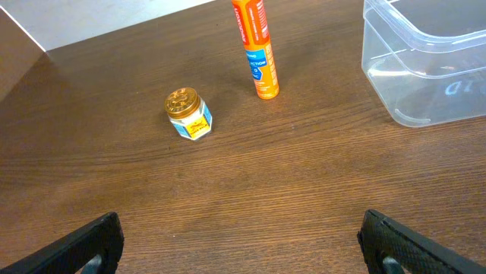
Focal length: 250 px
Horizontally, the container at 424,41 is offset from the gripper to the right.
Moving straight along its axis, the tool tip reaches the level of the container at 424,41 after 0.104 m.
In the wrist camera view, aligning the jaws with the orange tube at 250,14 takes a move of 0.007 m to the right and 0.075 m up.
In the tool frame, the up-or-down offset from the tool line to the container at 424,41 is 0.058 m up.
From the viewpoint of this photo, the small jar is 0.261 m away.
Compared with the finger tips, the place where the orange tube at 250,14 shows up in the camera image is higher.
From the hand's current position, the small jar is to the left.
